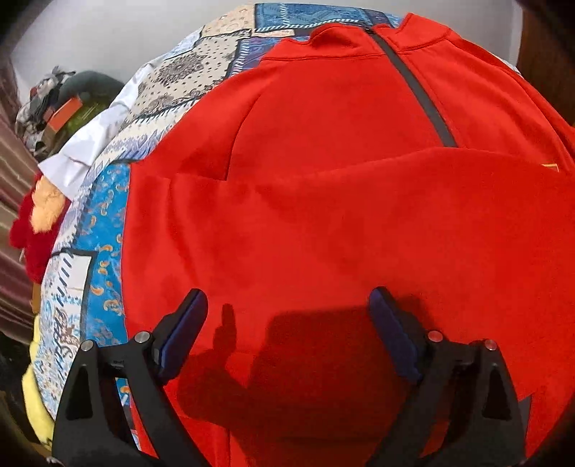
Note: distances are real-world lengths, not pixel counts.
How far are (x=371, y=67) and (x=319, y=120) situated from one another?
0.229 ft

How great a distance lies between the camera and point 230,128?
16.0cm

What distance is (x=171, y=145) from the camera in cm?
18.4

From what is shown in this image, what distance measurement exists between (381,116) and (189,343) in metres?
0.17

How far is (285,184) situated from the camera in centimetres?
14.7

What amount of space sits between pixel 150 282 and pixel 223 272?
0.06 metres

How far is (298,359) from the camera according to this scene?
11.0 cm

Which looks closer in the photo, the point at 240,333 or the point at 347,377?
the point at 347,377

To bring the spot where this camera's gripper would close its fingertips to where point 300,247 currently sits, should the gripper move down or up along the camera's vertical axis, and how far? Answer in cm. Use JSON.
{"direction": "up", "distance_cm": 2.5}

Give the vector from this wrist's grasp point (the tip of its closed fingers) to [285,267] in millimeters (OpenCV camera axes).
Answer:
(-1, -13, 2)

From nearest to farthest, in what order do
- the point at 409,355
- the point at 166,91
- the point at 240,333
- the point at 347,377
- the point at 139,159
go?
1. the point at 409,355
2. the point at 347,377
3. the point at 240,333
4. the point at 139,159
5. the point at 166,91

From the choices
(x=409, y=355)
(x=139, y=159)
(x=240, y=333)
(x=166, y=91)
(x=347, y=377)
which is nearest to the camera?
(x=409, y=355)

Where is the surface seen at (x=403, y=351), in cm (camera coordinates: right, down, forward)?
(4.5, 4.7, 6.8)

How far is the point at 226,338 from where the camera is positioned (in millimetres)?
126

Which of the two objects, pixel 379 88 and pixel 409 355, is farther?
pixel 379 88

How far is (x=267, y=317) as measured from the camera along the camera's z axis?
0.12 meters

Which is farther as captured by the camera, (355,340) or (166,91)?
(166,91)

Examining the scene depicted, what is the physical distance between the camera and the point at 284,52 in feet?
0.56

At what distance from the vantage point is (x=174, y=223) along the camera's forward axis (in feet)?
0.52

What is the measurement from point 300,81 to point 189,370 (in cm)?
23.6

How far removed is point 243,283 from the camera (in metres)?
0.14

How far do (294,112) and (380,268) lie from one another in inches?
4.79

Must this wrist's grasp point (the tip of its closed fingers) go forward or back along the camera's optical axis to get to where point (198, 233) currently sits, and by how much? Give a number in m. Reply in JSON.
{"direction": "forward", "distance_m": 0.023}

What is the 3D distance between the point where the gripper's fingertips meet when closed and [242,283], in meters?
0.03

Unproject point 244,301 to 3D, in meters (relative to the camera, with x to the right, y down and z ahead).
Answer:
(-0.027, 0.043, 0.130)

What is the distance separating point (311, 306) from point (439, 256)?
7.4cm

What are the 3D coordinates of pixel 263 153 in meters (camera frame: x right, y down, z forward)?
(-0.018, -0.056, 0.153)
